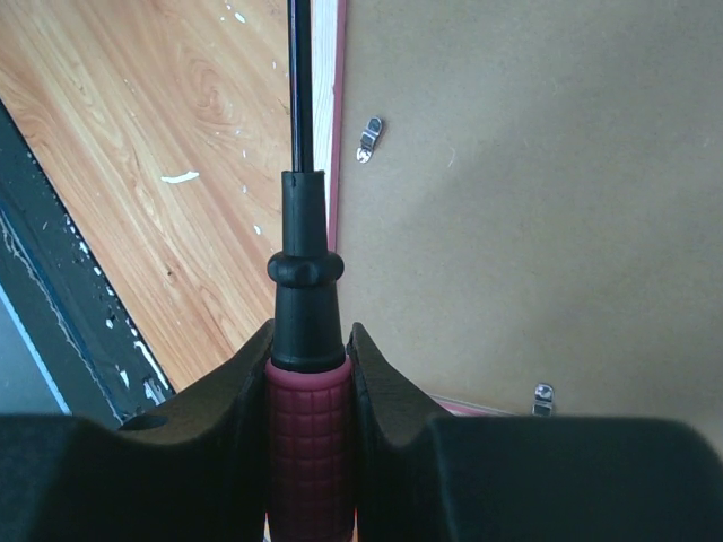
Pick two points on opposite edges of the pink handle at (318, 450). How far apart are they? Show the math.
Physical size ≈ 1.8 cm
Endpoints: (270, 451), (352, 450)
Size in pixels = sqrt((352 - 270)^2 + (451 - 450)^2) = 82 px
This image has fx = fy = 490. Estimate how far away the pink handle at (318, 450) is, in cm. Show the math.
Depth = focal length * physical size / size in pixels = 490 * 1.8 / 82 = 10.8 cm
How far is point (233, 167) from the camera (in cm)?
30.2
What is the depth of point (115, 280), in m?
0.37
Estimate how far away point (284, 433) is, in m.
0.10
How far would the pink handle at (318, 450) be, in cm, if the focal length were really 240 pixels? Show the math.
Depth = focal length * physical size / size in pixels = 240 * 1.8 / 82 = 5.3 cm
